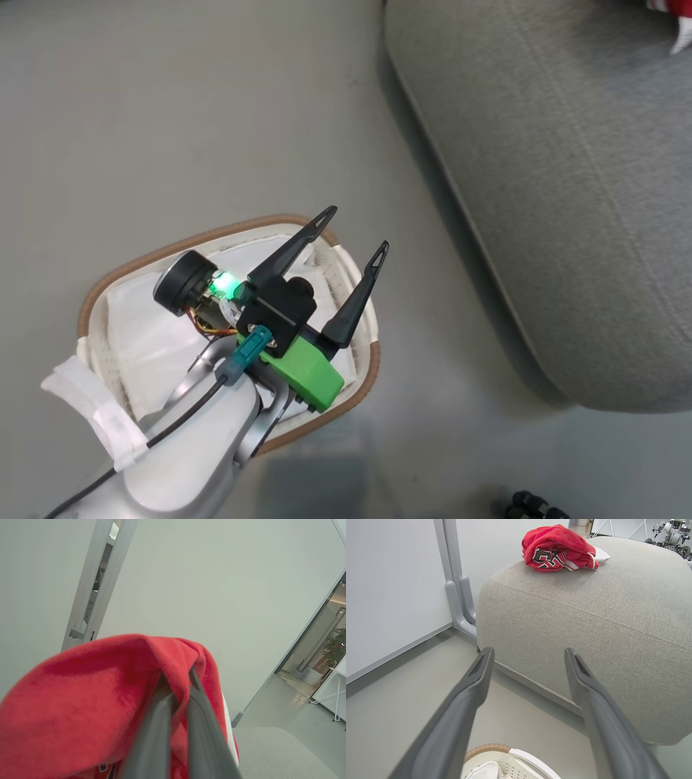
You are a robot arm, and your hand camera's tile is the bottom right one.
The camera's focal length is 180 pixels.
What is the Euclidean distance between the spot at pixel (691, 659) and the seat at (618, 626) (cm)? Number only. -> 13
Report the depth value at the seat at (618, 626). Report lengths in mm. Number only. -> 318
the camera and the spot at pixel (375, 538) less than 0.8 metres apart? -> Yes.
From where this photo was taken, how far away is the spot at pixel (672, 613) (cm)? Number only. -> 31
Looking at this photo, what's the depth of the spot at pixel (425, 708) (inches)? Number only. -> 21
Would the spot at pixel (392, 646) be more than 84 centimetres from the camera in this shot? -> No.
